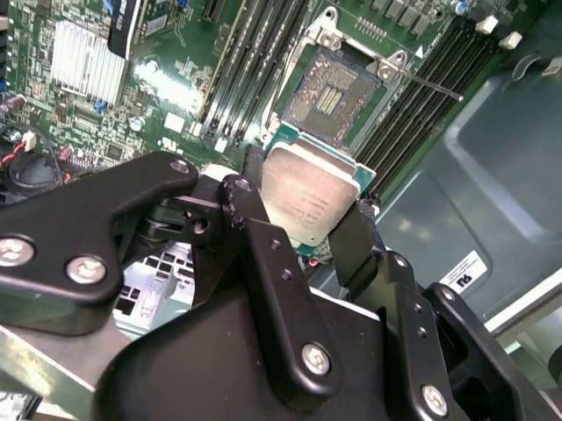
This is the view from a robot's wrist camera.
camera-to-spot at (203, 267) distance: 106 mm
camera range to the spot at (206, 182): 115 mm
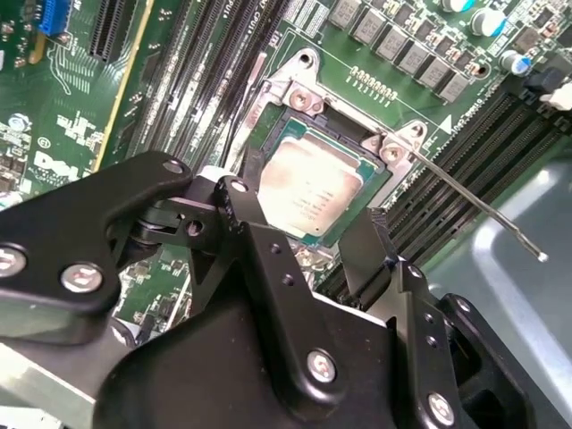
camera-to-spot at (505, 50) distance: 133 mm
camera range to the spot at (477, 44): 132 mm
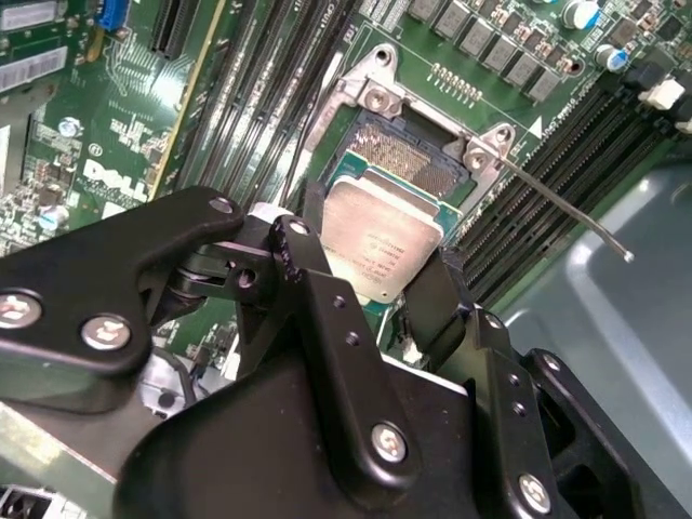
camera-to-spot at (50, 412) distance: 58 mm
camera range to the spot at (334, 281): 93 mm
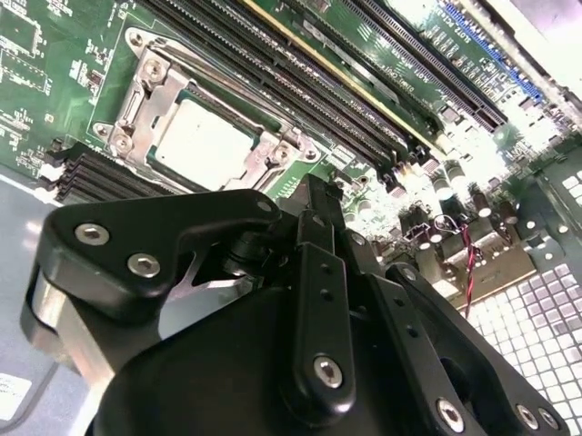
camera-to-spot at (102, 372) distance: 64 mm
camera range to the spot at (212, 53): 152 mm
